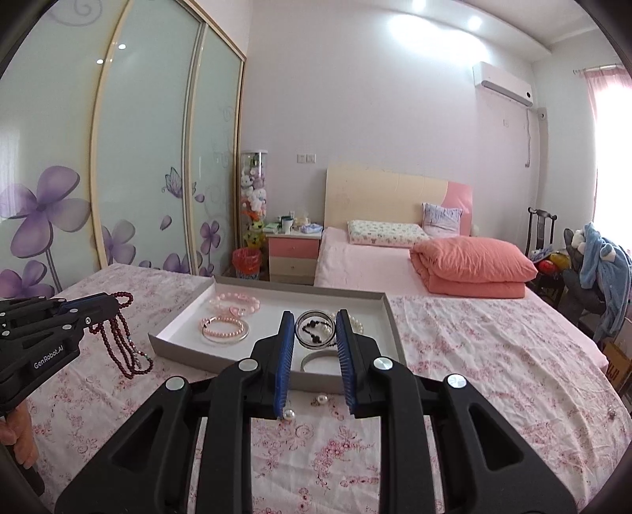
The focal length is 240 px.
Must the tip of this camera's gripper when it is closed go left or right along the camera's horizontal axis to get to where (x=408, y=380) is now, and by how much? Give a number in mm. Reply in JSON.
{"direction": "right", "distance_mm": 27}

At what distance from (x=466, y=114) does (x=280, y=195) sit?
2.147 metres

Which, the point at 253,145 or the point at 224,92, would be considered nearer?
the point at 224,92

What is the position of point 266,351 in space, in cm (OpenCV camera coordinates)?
(-1.9, 3.5, 8.5)

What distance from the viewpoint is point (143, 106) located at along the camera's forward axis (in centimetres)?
87.3

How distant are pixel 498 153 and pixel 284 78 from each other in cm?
239.1

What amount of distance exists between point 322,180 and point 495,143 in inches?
78.54

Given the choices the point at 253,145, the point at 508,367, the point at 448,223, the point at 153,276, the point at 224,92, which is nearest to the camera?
the point at 508,367

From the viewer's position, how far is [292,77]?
1.913 m

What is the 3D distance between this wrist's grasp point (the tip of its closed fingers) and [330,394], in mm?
163

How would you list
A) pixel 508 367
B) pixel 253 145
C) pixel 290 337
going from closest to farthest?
1. pixel 290 337
2. pixel 508 367
3. pixel 253 145

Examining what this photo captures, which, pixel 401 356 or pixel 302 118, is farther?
pixel 302 118

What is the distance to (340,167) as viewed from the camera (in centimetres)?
212.1

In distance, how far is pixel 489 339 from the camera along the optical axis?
1.041 ft

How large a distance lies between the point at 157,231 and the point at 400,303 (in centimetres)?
136.3

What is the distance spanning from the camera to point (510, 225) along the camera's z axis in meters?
2.149

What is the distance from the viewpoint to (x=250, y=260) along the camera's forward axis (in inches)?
79.25

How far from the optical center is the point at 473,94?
69.33 inches

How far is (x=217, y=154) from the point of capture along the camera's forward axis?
1.805 meters

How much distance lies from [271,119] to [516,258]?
2.297 m

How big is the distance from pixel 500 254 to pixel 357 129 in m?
1.657

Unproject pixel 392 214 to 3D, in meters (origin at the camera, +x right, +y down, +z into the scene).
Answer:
(0.711, -0.391, 2.172)

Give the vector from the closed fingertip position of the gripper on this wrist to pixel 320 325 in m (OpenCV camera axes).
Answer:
(0.006, 0.071, 0.239)

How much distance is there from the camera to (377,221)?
2.200m

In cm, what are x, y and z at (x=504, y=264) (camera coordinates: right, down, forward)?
(99.5, 4.3, 100.3)

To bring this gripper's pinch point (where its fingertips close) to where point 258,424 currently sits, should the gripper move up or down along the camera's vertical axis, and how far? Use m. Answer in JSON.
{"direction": "down", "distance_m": 0.130}

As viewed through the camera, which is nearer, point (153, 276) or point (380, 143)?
point (153, 276)
